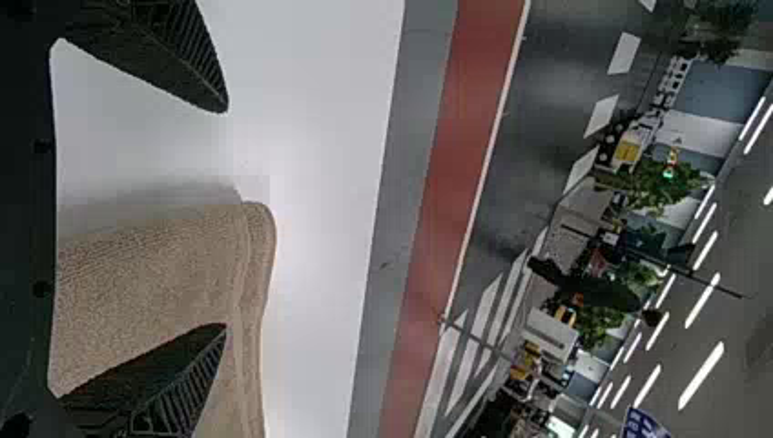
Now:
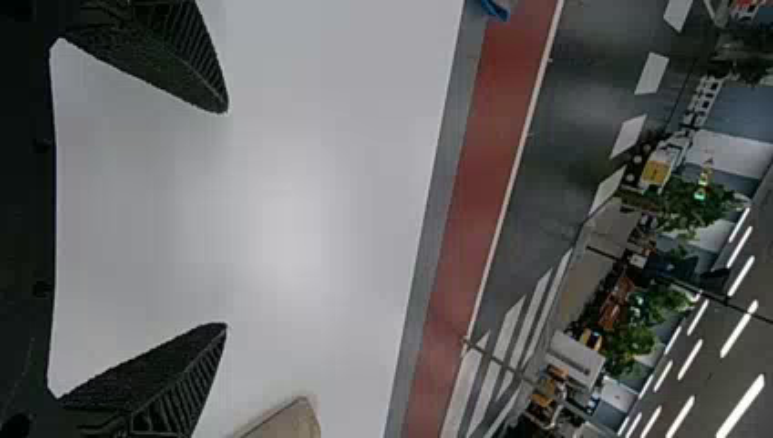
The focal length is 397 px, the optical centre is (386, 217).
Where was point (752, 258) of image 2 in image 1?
[715, 233]
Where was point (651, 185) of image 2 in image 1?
[623, 164]
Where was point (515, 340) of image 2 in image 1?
[492, 318]
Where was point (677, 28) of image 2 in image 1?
[648, 7]
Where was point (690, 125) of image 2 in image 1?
[660, 105]
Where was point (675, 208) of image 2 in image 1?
[645, 187]
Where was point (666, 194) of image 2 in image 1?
[637, 173]
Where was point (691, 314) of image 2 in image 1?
[659, 288]
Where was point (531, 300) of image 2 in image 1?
[508, 278]
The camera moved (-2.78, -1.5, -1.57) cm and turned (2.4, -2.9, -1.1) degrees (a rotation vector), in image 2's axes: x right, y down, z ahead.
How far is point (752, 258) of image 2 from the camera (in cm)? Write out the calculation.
Match in image 1: (715, 233)
Lens distortion: small
Corrected for the turn = (715, 233) rotated by (-2.4, 2.9, 1.1) degrees = (751, 258)
Shift in x = 751 - 752 = -1 px, too small to triangulate
Estimated depth ≈ 855.1 cm
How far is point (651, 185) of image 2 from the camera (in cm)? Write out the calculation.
Match in image 1: (623, 164)
Lens distortion: small
Corrected for the turn = (623, 164) rotated by (-2.4, 2.9, 1.1) degrees = (651, 184)
Shift in y = 184 - 185 = -1 px, too small to triangulate
Estimated depth ≈ 756.7 cm
